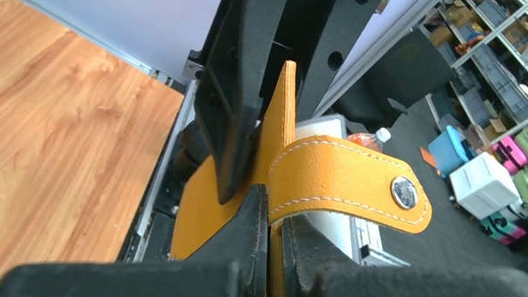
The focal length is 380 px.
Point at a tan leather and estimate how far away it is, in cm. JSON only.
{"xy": [330, 174], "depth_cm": 10.3}
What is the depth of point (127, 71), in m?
0.787
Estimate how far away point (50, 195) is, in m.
0.536
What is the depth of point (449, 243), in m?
3.207
